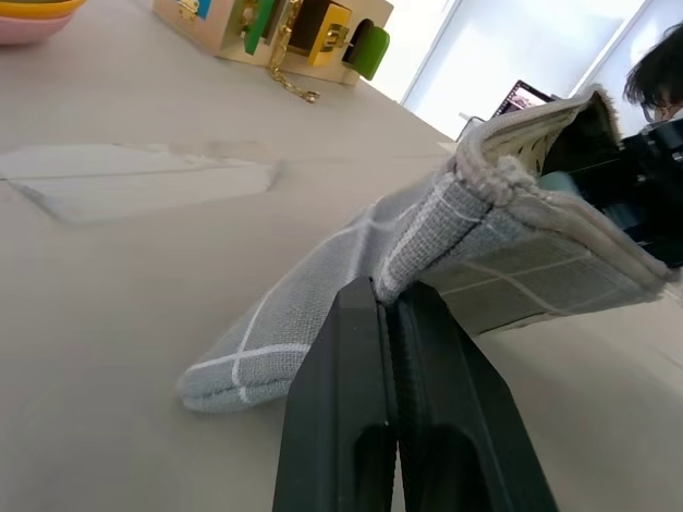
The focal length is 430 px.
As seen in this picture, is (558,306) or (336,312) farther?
(558,306)

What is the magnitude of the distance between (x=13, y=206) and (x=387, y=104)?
0.607 m

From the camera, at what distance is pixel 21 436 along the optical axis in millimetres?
107

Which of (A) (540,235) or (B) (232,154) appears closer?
(A) (540,235)

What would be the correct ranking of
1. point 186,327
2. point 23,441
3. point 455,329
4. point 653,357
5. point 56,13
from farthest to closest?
1. point 653,357
2. point 56,13
3. point 186,327
4. point 23,441
5. point 455,329

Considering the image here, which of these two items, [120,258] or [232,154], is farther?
[232,154]

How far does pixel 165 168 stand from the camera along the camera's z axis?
0.789ft

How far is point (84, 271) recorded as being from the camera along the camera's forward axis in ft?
0.519

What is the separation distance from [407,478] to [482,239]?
3.9cm

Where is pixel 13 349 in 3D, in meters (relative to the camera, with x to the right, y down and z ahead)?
(-0.094, 0.027, 0.123)

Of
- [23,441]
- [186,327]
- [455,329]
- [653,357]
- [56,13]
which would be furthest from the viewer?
[653,357]

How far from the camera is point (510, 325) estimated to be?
13.2 centimetres

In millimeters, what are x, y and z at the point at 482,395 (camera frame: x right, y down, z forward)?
(20, 20, 62)

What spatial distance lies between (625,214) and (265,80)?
402 millimetres

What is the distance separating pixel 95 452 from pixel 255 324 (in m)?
0.053

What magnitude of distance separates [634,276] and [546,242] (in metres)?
0.036

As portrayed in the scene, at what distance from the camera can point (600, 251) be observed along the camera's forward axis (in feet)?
0.266

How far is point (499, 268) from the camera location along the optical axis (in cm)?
8.5

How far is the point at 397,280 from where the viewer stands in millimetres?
78

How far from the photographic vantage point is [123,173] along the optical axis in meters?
0.219

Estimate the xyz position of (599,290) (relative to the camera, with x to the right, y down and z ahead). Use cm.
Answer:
(6.1, 0.8, 10.1)

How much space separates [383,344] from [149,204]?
177 mm

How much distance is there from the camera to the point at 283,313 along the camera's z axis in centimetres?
11.5
